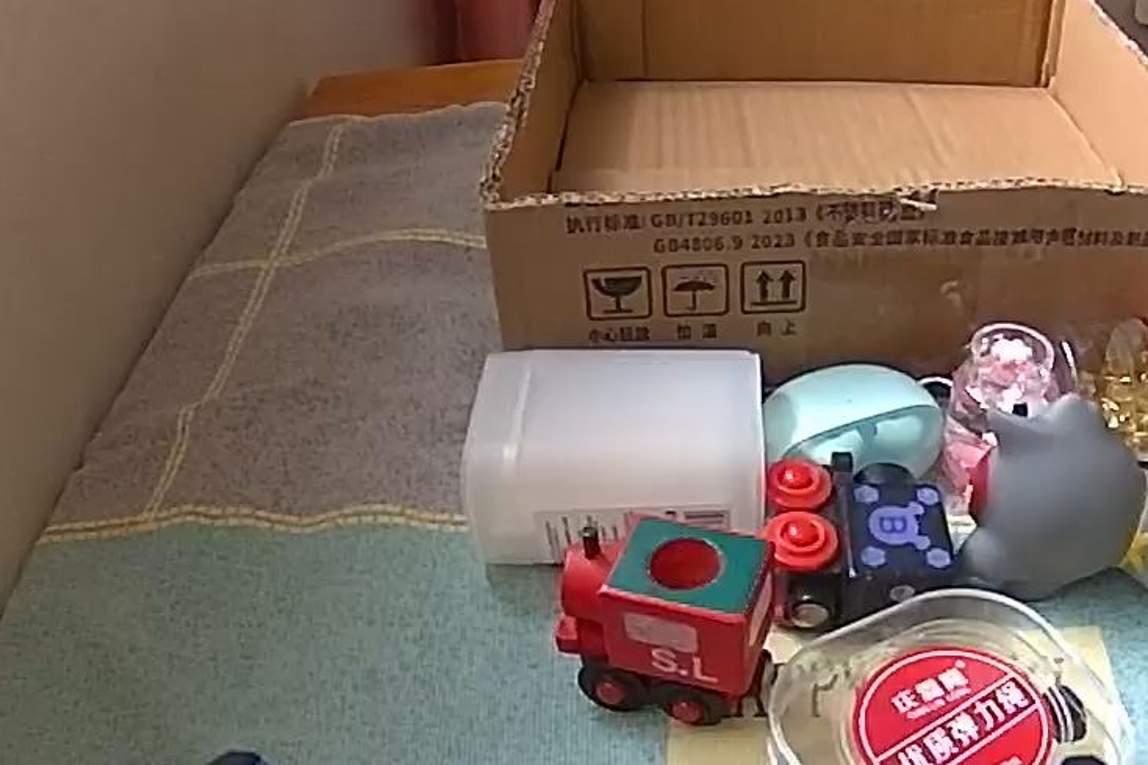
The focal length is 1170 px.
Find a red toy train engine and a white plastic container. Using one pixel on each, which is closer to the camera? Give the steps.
Red toy train engine: at (663, 614), depth ~ 27.4 cm
White plastic container: at (577, 437), depth ~ 32.5 cm
Comparison: 27.4 < 32.5
Closer: red toy train engine
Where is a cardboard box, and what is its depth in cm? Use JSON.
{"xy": [1072, 204], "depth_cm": 34.1}
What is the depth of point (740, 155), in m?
0.496
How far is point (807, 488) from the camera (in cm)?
32.3
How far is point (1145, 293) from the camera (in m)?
0.363
